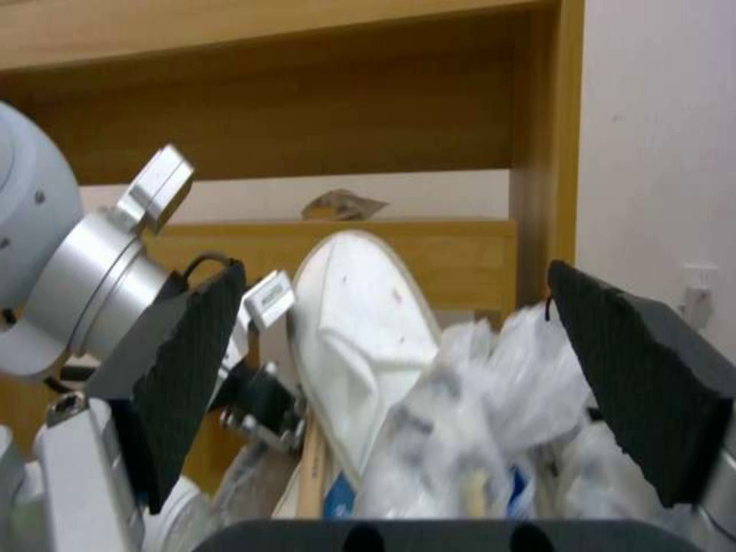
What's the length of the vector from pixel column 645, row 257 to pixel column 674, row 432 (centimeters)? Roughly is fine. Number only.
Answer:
121
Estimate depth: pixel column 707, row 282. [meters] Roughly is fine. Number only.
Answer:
1.02
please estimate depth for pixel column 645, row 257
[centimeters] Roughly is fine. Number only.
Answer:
105
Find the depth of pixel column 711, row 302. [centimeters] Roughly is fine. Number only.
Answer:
100
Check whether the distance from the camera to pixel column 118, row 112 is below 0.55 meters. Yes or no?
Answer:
no
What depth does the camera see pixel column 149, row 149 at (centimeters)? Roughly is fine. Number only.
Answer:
90
